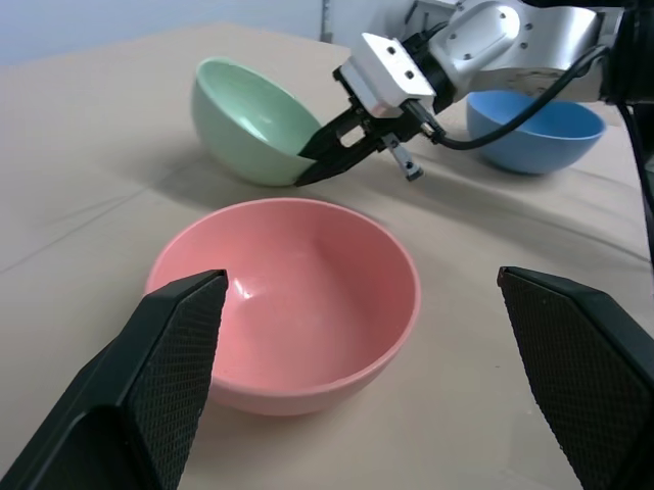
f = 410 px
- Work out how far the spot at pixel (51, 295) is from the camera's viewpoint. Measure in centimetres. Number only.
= 25.6
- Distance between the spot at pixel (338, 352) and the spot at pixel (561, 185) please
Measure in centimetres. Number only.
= 31.6
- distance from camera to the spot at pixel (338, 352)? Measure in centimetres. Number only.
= 23.1
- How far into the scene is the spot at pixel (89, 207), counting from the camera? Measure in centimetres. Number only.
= 33.4
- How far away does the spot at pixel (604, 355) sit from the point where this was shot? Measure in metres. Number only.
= 0.065
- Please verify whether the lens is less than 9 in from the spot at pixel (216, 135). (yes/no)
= no
